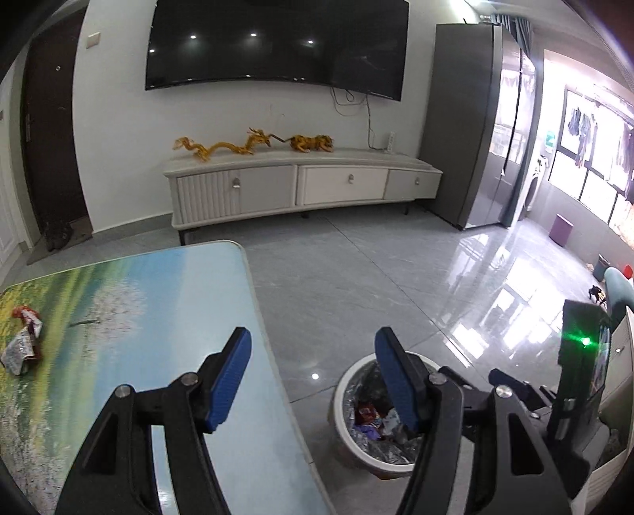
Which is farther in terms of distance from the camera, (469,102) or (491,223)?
(491,223)

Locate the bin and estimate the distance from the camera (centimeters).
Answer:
(345, 400), 36.9 centimeters

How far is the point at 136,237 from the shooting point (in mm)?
1154

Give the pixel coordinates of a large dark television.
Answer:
(277, 44)

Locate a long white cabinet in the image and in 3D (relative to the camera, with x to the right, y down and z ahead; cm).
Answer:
[301,186], at (-6.2, -41.7, 121.3)

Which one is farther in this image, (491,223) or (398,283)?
(491,223)

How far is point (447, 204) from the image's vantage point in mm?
1656

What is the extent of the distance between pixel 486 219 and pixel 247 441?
227.3cm

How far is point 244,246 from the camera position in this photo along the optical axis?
3.833ft

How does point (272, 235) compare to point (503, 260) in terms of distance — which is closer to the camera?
point (272, 235)

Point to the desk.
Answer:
(159, 309)

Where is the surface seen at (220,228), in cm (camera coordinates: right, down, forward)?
(-52.3, -21.9, 128.5)

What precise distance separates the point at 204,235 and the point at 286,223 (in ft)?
1.554

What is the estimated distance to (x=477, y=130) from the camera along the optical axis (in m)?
1.215

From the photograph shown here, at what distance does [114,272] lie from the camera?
26.5 cm

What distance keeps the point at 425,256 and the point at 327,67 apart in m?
1.232

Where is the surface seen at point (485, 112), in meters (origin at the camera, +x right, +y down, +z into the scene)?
(1.175, -1.062, 1.093)

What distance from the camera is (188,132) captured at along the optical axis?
101.1 centimetres

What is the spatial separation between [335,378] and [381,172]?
120.1 centimetres

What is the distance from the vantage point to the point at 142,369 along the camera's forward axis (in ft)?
0.566

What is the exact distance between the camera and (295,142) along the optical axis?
119.8 centimetres
